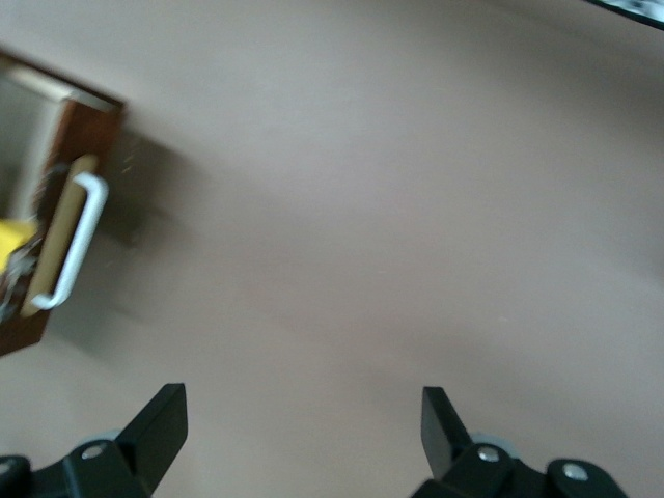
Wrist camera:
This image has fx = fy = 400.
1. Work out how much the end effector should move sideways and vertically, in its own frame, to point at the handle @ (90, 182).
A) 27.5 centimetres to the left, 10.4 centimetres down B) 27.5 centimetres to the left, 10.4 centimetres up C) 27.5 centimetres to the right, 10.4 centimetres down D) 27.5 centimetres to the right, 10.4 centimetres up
B) 27.5 centimetres to the left, 10.4 centimetres up
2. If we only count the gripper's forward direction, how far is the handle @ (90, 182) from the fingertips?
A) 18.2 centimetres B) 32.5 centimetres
B) 32.5 centimetres
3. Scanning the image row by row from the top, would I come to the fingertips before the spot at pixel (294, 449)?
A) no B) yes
B) yes
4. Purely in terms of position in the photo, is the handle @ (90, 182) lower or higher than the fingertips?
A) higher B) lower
A) higher
